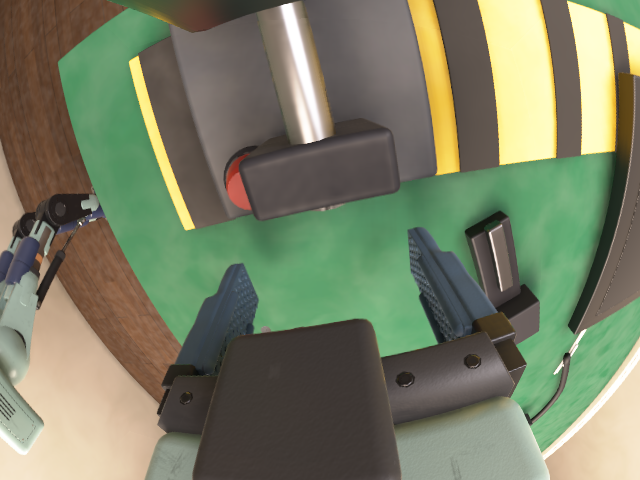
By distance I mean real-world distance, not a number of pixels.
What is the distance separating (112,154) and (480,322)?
0.223m

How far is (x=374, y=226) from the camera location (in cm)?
17.7

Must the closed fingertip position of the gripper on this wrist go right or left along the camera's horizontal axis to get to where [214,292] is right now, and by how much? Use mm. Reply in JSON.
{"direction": "left", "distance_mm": 85}

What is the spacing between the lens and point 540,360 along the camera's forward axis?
0.873ft

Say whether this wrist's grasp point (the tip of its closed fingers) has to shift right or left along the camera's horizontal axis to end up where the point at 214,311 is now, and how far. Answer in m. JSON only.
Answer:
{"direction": "left", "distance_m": 0.052}

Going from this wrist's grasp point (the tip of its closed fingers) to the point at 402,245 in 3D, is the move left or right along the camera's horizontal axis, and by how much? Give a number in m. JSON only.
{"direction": "right", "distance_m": 0.051}

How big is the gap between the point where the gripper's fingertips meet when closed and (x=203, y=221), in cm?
8.3

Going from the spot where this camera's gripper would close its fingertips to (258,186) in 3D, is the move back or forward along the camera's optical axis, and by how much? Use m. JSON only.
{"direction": "back", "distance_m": 0.072}

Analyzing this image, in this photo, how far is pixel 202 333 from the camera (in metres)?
0.106

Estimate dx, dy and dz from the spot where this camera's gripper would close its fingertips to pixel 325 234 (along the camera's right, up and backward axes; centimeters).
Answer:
(-0.1, 1.9, -2.3)

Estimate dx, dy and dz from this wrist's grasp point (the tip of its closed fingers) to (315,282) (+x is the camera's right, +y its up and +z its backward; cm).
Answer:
(-0.8, -1.5, -4.0)

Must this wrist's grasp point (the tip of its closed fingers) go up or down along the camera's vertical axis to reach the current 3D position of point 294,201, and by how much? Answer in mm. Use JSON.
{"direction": "up", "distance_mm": 27}

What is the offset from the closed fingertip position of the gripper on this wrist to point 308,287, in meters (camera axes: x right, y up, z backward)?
(-0.013, -0.019, -0.042)

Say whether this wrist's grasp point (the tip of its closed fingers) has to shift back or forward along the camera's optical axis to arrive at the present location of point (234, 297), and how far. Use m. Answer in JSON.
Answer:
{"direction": "back", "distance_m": 0.029}

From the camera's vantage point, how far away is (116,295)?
3.741 feet

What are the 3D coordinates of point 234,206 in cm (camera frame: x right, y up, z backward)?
(-4.6, 1.8, -14.7)

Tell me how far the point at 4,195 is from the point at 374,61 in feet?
5.810

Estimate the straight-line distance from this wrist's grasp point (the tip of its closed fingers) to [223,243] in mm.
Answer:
75

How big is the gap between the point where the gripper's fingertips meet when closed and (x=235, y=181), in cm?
7.0

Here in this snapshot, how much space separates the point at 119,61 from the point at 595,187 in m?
0.374
